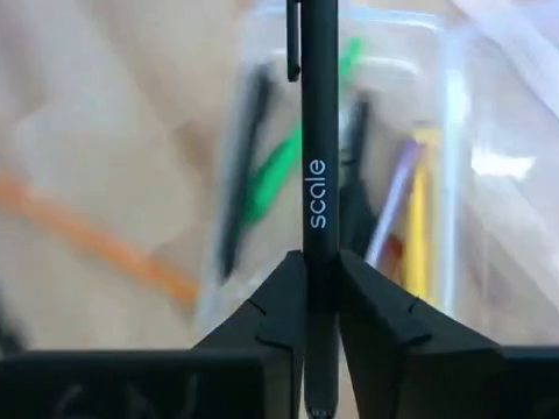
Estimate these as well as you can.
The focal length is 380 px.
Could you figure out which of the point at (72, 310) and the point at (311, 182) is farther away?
the point at (72, 310)
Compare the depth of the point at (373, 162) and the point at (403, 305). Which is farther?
the point at (373, 162)
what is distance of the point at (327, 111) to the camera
9.4 cm
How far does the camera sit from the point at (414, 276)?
21.4 cm
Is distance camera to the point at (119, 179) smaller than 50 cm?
yep
